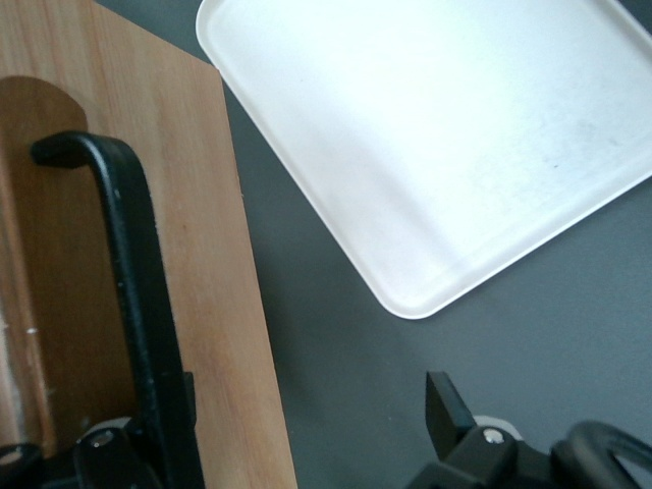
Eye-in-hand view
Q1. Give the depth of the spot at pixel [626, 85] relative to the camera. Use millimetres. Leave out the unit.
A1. 276

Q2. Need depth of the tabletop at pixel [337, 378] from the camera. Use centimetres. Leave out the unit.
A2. 39.3

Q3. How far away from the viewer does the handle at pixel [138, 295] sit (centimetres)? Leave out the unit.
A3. 10.3

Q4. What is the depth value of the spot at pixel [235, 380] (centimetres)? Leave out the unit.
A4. 18.9

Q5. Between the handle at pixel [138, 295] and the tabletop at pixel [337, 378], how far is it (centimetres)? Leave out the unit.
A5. 31.9

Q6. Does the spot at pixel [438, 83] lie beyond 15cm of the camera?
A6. Yes.

